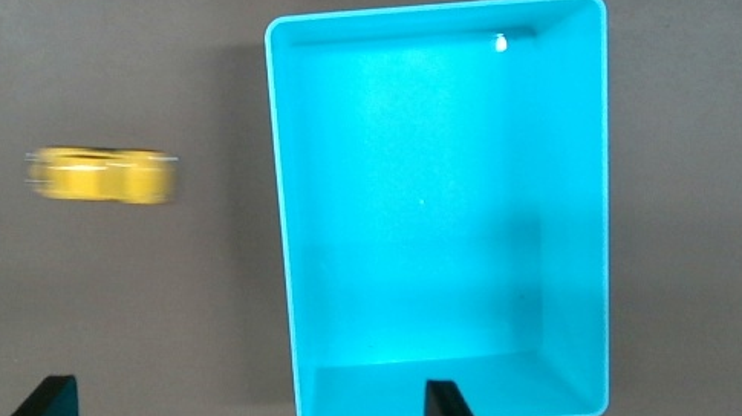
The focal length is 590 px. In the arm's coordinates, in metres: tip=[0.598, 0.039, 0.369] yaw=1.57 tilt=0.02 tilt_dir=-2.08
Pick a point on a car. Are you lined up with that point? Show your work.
Car: at (104, 178)
Where the gripper would land: (283, 225)
Gap right in the image ≈ -0.157 m
Gap up in the image ≈ 0.025 m
Image right, in the arm's axes = (cos(yaw), sin(yaw)) = (cos(1.57), sin(1.57)) = (0.001, 1.000)
Image up, in the arm's axes = (-sin(yaw), cos(yaw)) = (-1.000, 0.001)
Move = gap right × image right + gap up × image up = -0.157 × (0.001, 1.000) + 0.025 × (-1.000, 0.001) = (-0.025, -0.157) m
Goal = tip + move = (0.598, 0.039) + (-0.025, -0.157) = (0.573, -0.118) m
Distance to move = √((-0.025)² + (-0.157)²) = 0.159 m
Lined up (within 0.02 m)? 0.159 ≥ 0.02, so no
